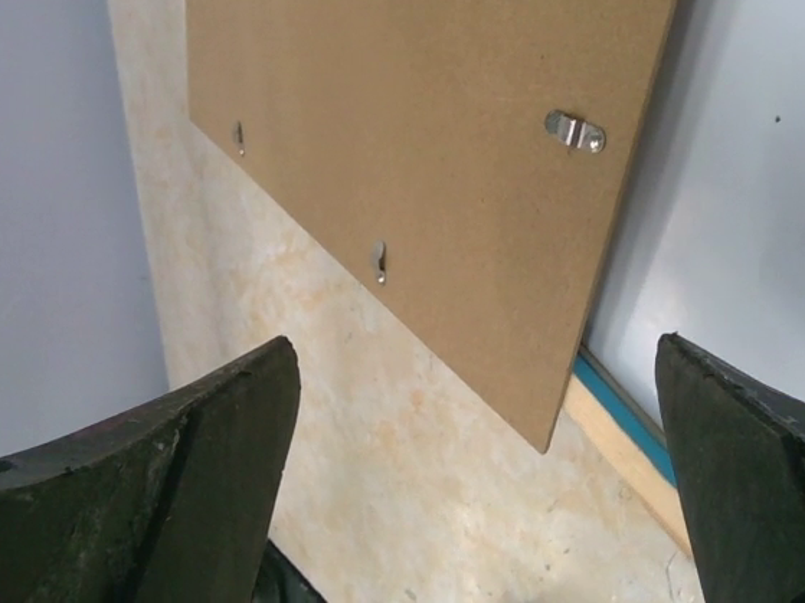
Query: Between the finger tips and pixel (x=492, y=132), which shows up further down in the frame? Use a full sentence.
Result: The finger tips are further down in the frame.
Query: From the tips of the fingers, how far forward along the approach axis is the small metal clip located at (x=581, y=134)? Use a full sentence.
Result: Projected onto the approach axis, the distance from the fingertips to the small metal clip located at (x=581, y=134) comes to 68 mm.
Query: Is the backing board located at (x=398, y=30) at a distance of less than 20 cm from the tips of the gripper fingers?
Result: Yes
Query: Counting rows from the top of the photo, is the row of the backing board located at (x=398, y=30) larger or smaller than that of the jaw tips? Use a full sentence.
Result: The row number is smaller for the backing board located at (x=398, y=30).
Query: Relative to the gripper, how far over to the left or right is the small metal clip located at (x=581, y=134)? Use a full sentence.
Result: The sideways correction needed to align the end effector with the small metal clip located at (x=581, y=134) is 30 mm right.
